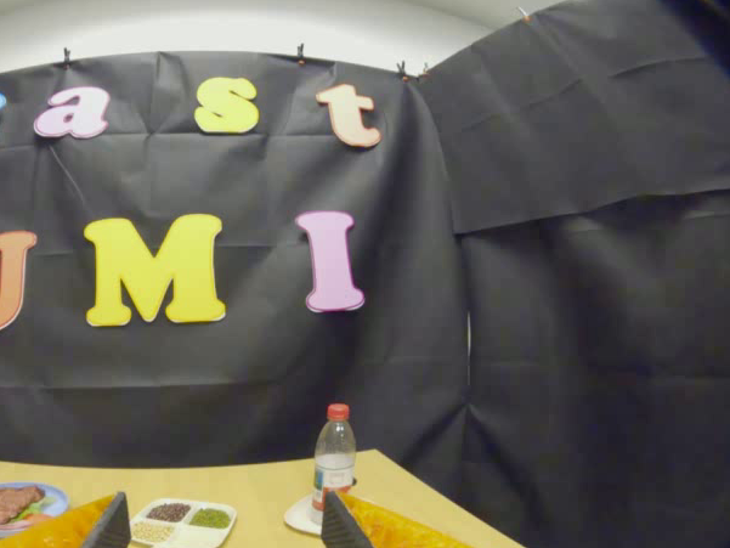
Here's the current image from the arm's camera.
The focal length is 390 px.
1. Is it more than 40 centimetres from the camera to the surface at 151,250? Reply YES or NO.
YES
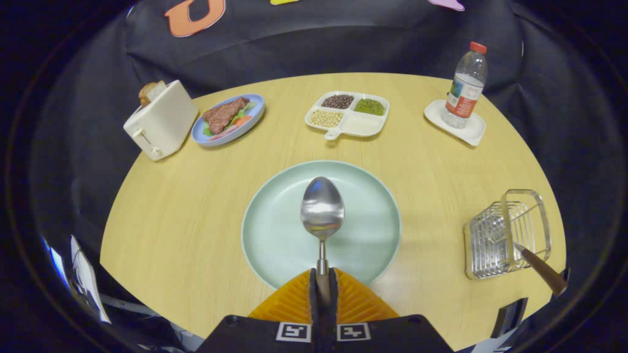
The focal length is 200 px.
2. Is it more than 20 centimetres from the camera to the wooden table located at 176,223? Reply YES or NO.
YES
